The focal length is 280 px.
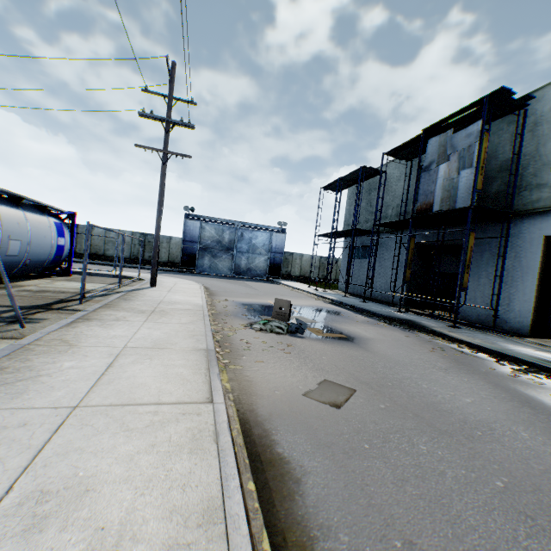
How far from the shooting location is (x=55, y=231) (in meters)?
11.3

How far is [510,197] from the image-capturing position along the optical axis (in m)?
11.1

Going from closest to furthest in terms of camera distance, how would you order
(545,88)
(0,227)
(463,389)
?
(463,389), (0,227), (545,88)

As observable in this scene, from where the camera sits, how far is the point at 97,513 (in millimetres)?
1686

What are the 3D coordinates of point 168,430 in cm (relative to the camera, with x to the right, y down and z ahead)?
(-99, 144, 254)

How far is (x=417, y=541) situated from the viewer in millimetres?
1960

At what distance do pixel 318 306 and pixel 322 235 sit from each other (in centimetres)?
1185

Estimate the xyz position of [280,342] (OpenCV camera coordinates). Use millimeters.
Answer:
(113, 1592, 6574)

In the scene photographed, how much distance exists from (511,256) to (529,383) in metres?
8.30

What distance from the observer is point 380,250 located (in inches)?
797

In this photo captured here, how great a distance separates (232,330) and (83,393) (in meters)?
4.30

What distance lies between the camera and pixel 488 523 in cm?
218

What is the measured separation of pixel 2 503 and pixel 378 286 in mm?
20496

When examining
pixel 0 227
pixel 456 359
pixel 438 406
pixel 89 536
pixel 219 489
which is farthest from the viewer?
pixel 0 227

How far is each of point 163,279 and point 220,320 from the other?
995 cm

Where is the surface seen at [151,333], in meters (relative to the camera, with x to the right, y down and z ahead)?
(-2.47, 1.15, 5.47)

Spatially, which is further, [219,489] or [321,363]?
[321,363]

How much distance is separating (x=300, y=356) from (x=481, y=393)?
3.26m

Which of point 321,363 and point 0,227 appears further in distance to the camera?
point 0,227

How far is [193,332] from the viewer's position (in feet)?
19.3

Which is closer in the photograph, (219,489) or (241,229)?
(219,489)

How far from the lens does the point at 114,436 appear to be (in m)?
2.39

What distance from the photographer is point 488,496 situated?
96.9 inches
